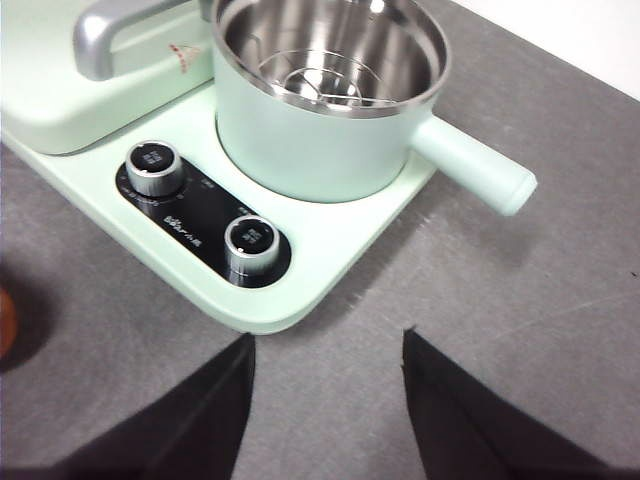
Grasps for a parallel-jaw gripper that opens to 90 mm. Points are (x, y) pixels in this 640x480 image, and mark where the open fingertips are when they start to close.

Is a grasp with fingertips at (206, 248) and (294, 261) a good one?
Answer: Yes

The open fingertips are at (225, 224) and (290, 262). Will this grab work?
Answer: Yes

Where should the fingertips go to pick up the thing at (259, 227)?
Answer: [[207, 246], [294, 255]]

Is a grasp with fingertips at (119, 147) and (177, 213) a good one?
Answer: Yes

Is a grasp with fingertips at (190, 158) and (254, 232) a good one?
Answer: No

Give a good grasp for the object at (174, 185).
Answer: [[144, 132], [175, 222]]

